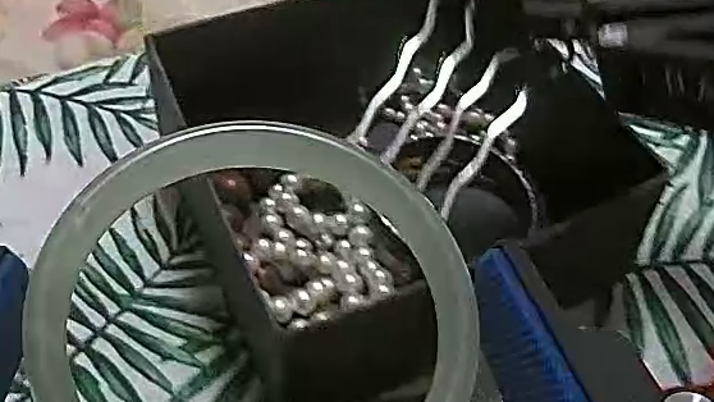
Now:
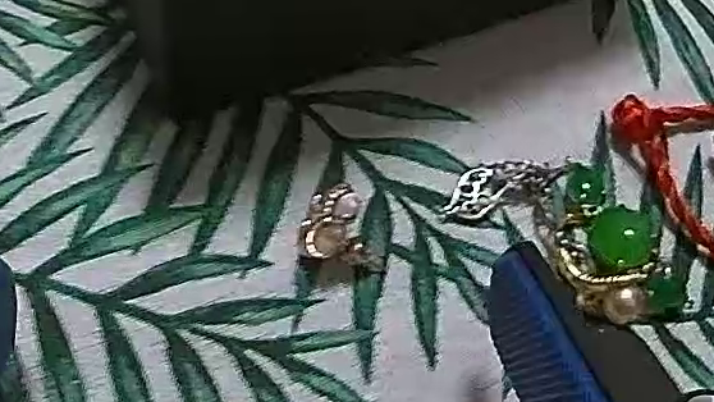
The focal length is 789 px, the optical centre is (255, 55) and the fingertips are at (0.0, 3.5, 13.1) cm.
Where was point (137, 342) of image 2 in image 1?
out of view
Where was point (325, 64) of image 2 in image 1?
[392, 380]
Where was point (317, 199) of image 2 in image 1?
out of view
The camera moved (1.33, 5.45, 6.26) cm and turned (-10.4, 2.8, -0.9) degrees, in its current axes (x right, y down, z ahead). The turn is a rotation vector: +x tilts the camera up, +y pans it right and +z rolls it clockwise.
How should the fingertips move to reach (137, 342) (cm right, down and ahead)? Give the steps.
In image 1: out of view, so can't triangulate
Estimated depth ≈ 13.5 cm
Right of the camera ≈ -2.1 cm
Down from the camera ≈ 5.2 cm
From the fingertips = (right, down, depth) - fingertips = (-2.1, 5.2, 13.5) - (0.0, 3.5, 13.1) = (-2.1, 1.7, 0.4) cm
Between the fingers? maybe
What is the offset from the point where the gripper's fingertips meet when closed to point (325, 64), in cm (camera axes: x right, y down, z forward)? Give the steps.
In image 1: (392, 380)
Lens distortion: too large to triangulate
Estimated depth ≈ 17.0 cm
Right of the camera = (x - centre x) × depth / focal length = (325 - 255) × 17.0 / 789 = 1.5 cm
Down from the camera = (y - centre y) × depth / focal length = (64 - 55) × 17.0 / 789 = 0.2 cm
From the fingertips = (right, down, depth) - fingertips = (1.5, 0.2, 17.0) - (0.0, 3.5, 13.1) = (1.5, -3.3, 3.9) cm
Between the fingers? no
